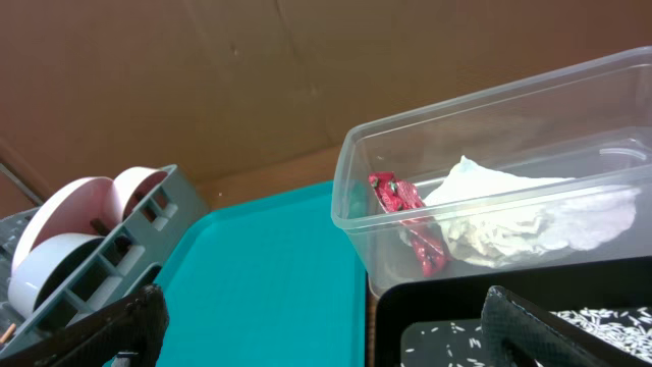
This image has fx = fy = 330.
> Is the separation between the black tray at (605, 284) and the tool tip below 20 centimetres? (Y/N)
N.
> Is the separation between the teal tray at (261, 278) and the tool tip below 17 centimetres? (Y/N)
N.
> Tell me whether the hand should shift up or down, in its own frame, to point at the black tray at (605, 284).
Down.
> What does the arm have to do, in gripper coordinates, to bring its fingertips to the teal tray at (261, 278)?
Left 7.8 centimetres, down 20.6 centimetres and forward 24.9 centimetres.
